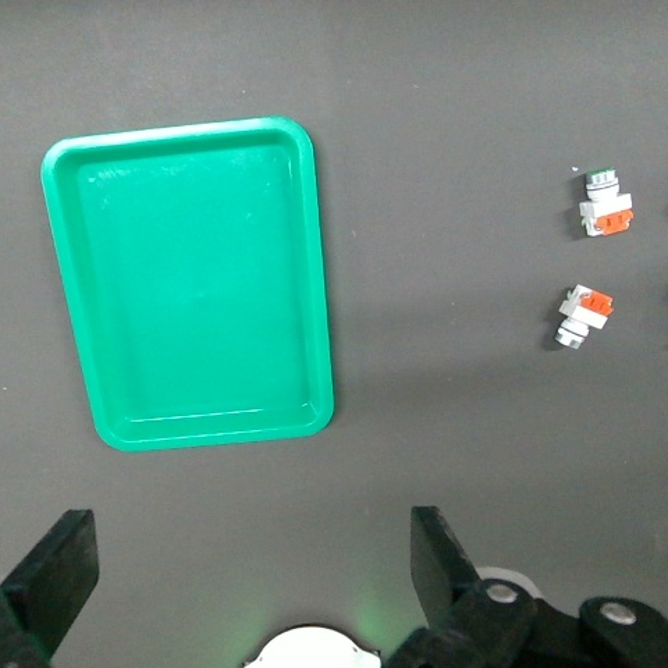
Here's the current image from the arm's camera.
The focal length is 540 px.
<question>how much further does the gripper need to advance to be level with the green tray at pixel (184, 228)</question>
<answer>41.0 centimeters.</answer>
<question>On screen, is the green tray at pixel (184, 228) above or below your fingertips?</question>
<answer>Above.</answer>
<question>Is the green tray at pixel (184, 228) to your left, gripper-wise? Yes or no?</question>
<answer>yes</answer>
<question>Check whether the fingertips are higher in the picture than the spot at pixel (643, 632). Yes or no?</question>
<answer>Yes.</answer>
